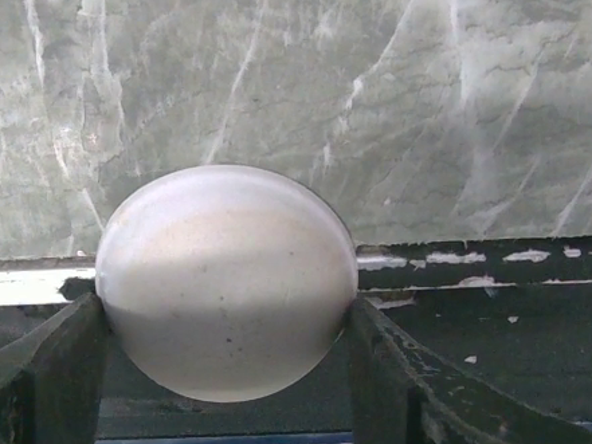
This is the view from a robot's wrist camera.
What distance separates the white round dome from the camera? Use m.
0.130 m.

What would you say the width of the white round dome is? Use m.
0.060 m.

